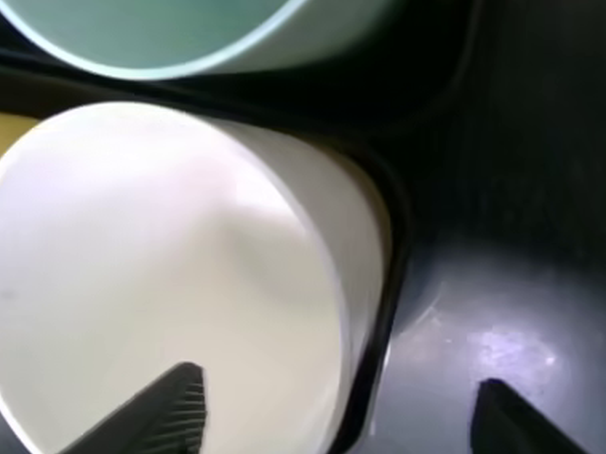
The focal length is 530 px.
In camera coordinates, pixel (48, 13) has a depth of 84 mm.
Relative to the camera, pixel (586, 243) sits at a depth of 133 mm.
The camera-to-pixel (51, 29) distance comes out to 81 mm.
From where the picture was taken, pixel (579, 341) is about 139 mm away.
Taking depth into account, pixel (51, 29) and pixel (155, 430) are 62 mm apart.
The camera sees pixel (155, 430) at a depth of 78 mm.
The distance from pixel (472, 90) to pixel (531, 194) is 32 mm.
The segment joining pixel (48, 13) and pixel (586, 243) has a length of 131 mm.
